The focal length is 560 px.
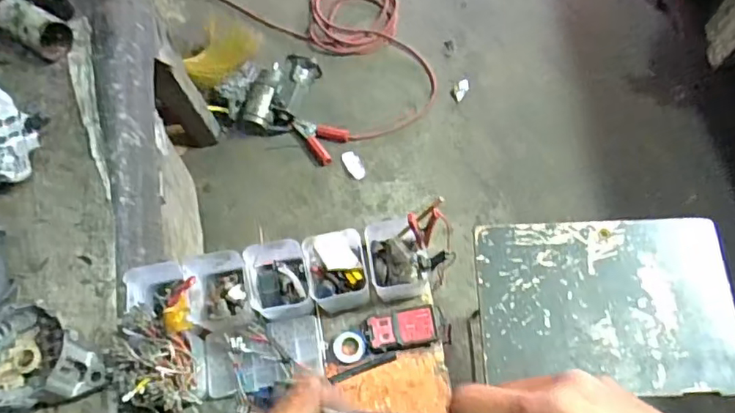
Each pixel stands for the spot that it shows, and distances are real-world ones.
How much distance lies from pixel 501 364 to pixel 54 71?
921 millimetres

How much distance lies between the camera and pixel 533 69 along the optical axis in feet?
5.684

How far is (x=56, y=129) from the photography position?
986mm

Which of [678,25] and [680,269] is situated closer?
[680,269]

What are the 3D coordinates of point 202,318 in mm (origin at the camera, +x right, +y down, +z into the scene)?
(-258, 177, 878)

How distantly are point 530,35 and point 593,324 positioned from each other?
1.169m

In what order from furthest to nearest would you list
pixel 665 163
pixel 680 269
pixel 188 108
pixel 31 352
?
1. pixel 665 163
2. pixel 188 108
3. pixel 680 269
4. pixel 31 352

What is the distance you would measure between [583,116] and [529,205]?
0.343m

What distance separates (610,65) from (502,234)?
106.5 cm

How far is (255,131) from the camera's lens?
5.361ft

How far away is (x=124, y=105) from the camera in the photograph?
101.6cm

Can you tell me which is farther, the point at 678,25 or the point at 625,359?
the point at 678,25

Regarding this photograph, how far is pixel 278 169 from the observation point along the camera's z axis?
1615mm

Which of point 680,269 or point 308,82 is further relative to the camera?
point 308,82

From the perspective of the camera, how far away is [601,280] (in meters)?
0.877

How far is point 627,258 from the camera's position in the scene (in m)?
0.885

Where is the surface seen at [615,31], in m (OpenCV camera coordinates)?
(0.776, -0.542, 1.762)

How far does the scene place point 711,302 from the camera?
2.785 feet

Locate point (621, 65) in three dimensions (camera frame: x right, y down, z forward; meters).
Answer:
(0.773, -0.427, 1.713)

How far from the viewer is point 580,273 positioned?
0.880 m

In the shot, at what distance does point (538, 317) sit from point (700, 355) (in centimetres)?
24.1

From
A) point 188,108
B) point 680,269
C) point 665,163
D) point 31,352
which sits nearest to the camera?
point 31,352

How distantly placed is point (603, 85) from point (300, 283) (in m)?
1.263
